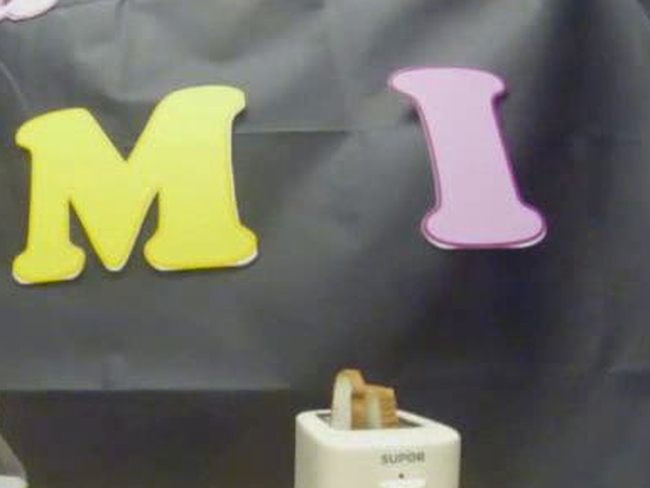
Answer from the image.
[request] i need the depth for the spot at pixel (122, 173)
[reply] 74.2 cm
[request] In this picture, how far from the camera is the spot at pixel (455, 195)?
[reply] 67.0 cm
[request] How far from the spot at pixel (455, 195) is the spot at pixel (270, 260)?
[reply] 25.3 cm
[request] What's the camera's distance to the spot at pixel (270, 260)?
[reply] 68.4 cm
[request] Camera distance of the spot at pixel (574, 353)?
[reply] 62.2 cm
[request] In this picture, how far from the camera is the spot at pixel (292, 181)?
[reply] 71.8 cm
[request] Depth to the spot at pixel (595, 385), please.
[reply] 60.7 cm
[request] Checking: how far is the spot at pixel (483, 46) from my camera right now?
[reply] 76.7 cm
